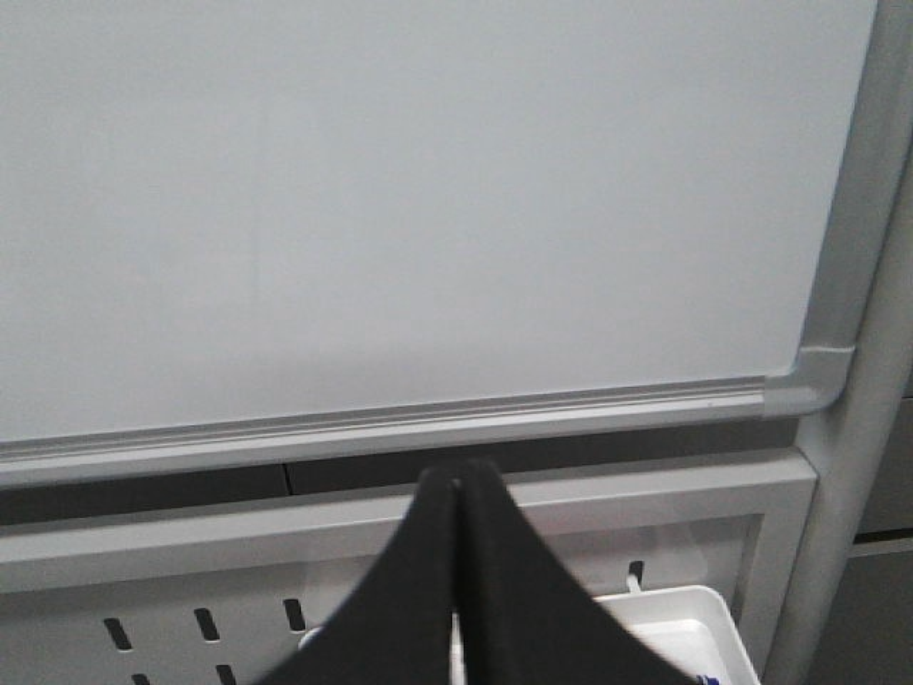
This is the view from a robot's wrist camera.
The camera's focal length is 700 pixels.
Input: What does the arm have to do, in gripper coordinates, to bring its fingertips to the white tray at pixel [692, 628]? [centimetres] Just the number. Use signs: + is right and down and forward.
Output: [10.9, 17.5, 15.7]
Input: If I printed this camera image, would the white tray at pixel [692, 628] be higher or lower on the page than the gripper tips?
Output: lower
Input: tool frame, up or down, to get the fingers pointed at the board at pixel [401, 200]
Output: up
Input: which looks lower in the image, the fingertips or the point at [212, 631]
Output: the point at [212, 631]
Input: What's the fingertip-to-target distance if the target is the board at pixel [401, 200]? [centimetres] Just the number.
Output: 12.8
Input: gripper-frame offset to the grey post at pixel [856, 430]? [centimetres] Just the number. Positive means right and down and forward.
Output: [15.5, 6.3, 14.3]
